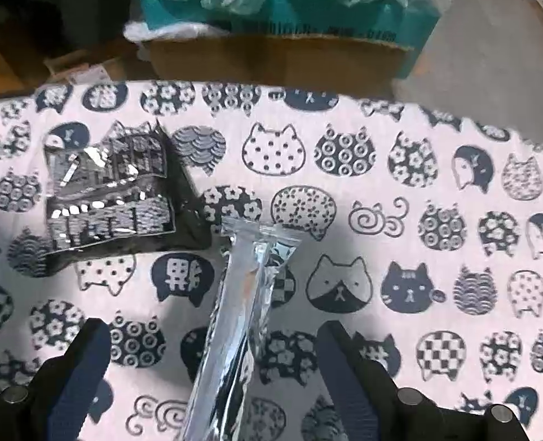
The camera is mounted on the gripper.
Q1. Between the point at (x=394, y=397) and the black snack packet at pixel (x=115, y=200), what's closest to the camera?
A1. point at (x=394, y=397)

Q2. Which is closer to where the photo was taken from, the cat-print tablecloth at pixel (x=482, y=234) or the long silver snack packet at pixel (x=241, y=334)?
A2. long silver snack packet

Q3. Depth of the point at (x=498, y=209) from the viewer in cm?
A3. 22.6

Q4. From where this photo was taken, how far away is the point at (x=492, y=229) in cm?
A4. 22.3

